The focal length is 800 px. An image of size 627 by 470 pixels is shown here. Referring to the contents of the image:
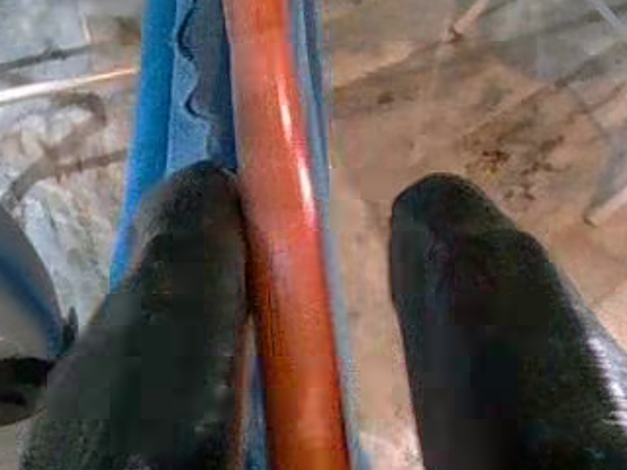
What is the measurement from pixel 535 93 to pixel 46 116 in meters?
0.72

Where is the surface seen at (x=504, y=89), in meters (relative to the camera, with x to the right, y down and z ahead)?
(0.288, -0.221, 1.214)

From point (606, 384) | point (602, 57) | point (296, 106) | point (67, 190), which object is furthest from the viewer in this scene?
point (602, 57)

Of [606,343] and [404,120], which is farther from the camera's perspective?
[404,120]

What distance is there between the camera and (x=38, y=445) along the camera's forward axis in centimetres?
7.0

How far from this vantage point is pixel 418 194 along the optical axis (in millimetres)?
94

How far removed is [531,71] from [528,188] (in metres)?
0.24

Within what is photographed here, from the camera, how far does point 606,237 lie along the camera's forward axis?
1065 mm

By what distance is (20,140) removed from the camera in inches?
41.47

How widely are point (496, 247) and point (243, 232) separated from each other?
28 millimetres

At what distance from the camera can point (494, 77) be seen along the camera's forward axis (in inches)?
48.31

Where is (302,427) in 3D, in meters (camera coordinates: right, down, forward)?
(-0.001, 0.020, 0.084)

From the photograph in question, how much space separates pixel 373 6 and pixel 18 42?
1.856 ft

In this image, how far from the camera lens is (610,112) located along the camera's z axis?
1206 mm

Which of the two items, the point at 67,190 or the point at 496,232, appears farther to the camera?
the point at 67,190

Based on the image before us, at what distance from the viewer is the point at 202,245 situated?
79 mm

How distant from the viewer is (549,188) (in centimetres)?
110.6

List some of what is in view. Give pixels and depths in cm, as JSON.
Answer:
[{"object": "bar", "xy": [271, 181], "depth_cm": 9.0}]
